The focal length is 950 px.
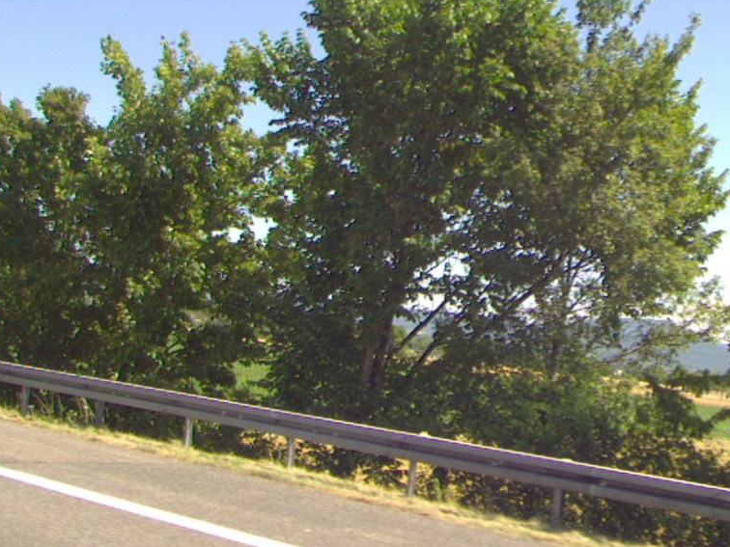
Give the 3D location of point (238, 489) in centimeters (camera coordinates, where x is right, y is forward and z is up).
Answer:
(-139, 1080, -233)

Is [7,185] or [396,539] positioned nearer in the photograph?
[396,539]

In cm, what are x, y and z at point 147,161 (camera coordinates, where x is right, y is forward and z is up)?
(-438, 2082, 216)

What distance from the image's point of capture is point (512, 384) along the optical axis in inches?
546

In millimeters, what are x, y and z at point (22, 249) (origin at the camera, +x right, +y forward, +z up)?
(-7387, 22438, 433)

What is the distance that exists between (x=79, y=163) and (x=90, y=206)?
92.3 inches

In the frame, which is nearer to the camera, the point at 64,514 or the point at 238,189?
the point at 64,514

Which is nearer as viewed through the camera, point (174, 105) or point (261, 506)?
point (261, 506)

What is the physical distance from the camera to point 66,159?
841 inches

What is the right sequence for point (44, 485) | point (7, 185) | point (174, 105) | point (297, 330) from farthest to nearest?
1. point (7, 185)
2. point (174, 105)
3. point (297, 330)
4. point (44, 485)

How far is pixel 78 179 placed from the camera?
837 inches

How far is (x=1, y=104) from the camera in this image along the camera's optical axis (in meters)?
23.3

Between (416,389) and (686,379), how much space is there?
14.8 ft

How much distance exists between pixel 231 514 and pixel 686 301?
8.51 metres

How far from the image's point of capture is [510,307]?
52.7 ft

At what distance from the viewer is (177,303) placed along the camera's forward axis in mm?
21290

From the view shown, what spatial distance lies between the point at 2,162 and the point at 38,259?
2232mm

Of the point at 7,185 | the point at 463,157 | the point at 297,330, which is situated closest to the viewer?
the point at 463,157

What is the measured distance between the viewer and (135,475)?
1109 centimetres

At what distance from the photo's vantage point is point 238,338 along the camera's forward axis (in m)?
22.0

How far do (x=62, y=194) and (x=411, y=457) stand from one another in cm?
1209

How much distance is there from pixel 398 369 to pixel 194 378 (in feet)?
18.4

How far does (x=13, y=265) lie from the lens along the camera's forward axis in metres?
23.2
